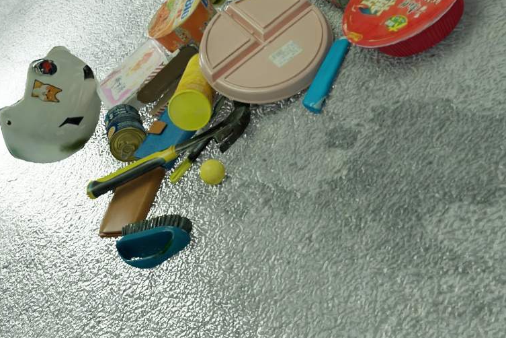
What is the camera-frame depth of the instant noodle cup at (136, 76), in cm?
132.3
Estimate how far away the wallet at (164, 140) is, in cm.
114.1
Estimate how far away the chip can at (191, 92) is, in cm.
108.6
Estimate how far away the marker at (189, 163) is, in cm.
106.4
